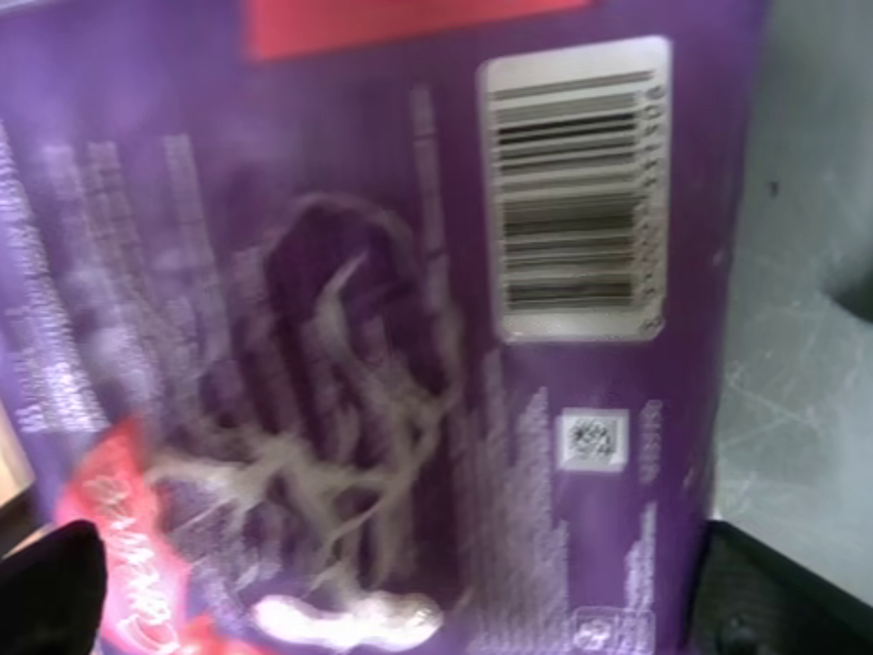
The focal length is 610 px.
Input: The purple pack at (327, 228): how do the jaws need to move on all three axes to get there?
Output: Left: 0.2 inches, up: 2.0 inches and forward: 0.0 inches
